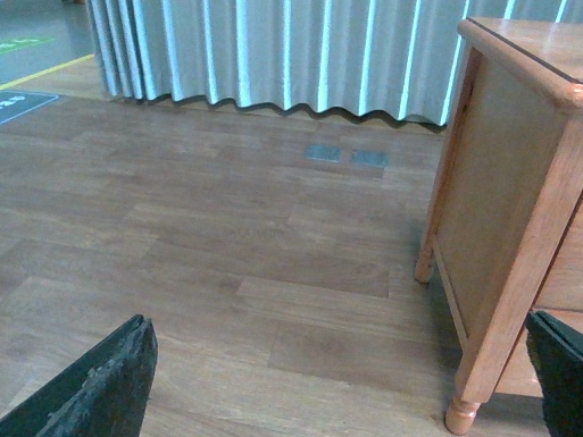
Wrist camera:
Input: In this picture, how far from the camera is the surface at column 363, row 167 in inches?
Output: 59.3 in
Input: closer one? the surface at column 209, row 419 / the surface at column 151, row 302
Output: the surface at column 209, row 419
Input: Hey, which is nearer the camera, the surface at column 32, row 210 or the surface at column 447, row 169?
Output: the surface at column 447, row 169
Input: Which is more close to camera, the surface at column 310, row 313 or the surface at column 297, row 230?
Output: the surface at column 310, row 313
